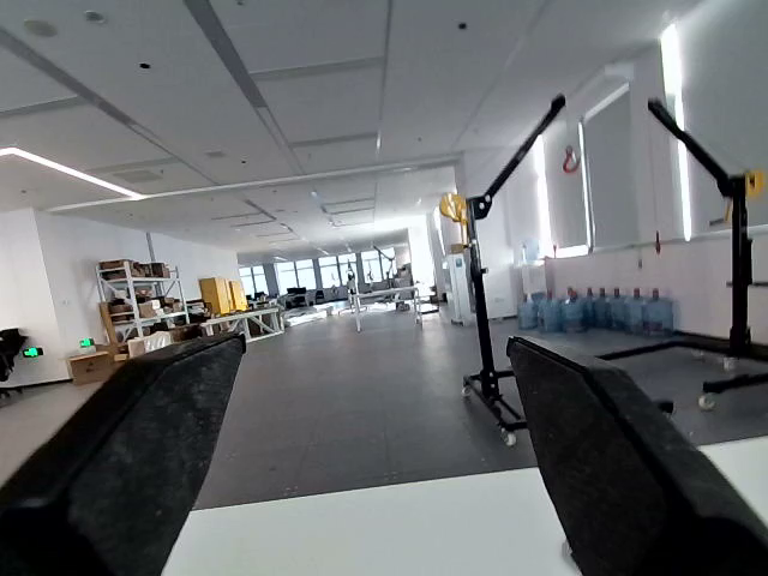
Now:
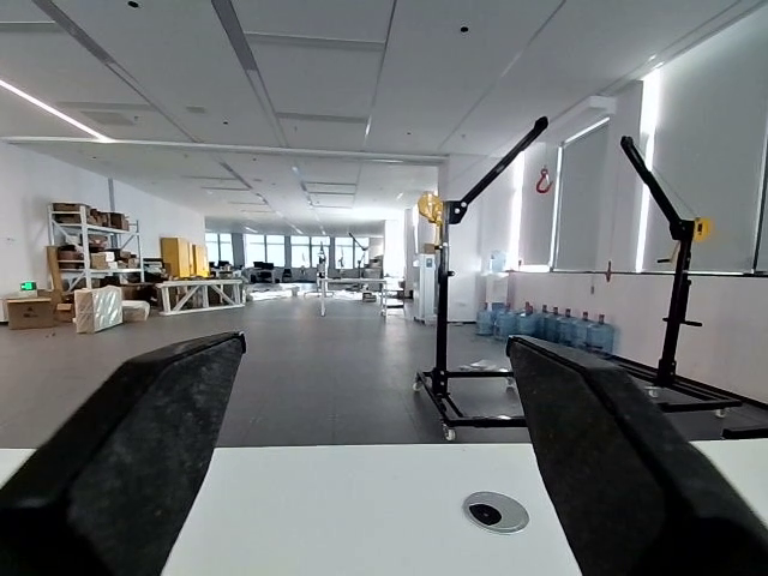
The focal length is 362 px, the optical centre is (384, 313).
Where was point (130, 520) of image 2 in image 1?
on the gripper
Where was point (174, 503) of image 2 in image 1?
on the gripper
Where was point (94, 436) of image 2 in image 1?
on the gripper
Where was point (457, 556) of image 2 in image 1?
out of view
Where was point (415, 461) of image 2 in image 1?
[492, 491]
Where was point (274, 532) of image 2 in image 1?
out of view
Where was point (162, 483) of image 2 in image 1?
on the gripper
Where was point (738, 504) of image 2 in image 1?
on the gripper
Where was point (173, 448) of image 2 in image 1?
on the gripper
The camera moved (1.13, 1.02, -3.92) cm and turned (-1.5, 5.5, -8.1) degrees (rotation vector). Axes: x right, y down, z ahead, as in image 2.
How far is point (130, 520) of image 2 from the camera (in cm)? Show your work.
In image 1: it moves with the camera, so can't triangulate
Depth ≈ 5.6 cm
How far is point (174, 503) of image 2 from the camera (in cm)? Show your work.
In image 1: it moves with the camera, so can't triangulate
Depth ≈ 6.7 cm
